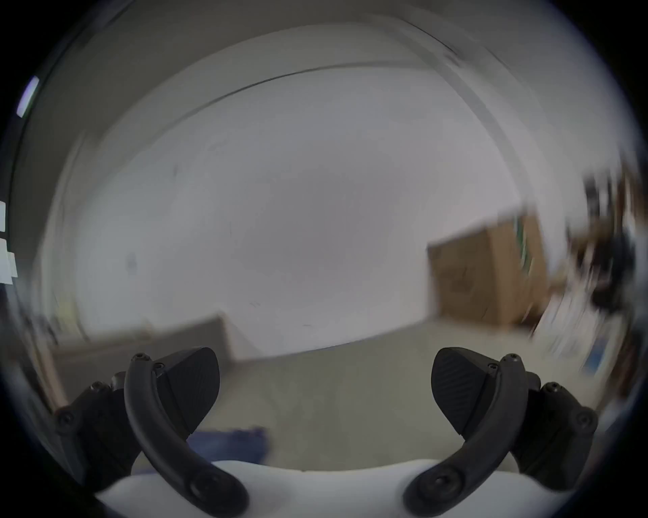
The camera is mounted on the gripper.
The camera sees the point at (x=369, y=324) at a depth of 1215 mm.
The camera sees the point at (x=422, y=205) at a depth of 1266 mm.
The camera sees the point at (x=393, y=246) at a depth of 1254 mm.
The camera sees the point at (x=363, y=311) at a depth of 1225 mm.
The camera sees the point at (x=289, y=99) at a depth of 1384 mm.
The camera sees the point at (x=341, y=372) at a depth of 773 mm.
